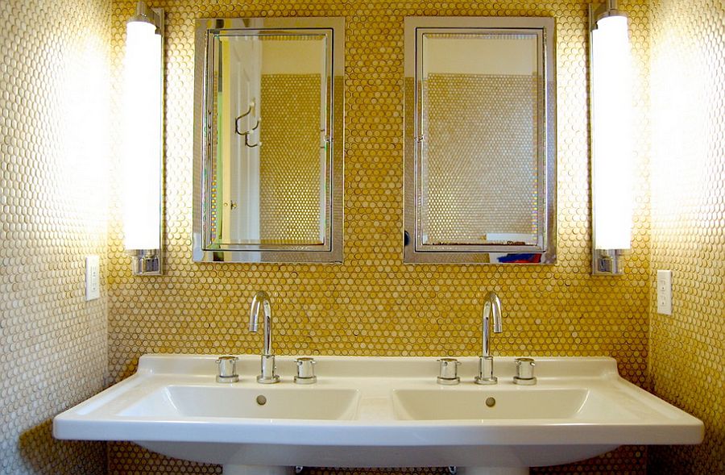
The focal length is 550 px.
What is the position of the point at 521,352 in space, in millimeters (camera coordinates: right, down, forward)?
(457, 331, 1568)

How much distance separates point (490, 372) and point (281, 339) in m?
0.60

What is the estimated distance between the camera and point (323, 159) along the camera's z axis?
157cm

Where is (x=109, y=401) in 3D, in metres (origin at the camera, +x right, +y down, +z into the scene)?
(-0.61, 0.39, 1.31)

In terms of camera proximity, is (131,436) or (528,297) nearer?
(131,436)

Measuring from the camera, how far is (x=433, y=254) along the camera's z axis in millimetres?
1562

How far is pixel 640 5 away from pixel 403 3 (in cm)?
68

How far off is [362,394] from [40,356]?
774 millimetres

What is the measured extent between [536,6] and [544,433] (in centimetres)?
117

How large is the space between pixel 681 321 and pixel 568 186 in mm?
459

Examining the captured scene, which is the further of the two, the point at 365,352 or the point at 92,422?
the point at 365,352

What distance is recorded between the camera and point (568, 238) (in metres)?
1.57

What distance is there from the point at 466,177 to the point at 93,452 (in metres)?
1.30

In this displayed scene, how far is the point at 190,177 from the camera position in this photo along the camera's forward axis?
62.7 inches

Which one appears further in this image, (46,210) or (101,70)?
(101,70)

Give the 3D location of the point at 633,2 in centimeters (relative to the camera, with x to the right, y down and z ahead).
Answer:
(78, -68, 157)

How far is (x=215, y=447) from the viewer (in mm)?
1202

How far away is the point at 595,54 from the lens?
153 cm

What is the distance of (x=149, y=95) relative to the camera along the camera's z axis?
153 cm

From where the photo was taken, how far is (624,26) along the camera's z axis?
149 cm

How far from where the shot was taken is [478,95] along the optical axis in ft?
5.15
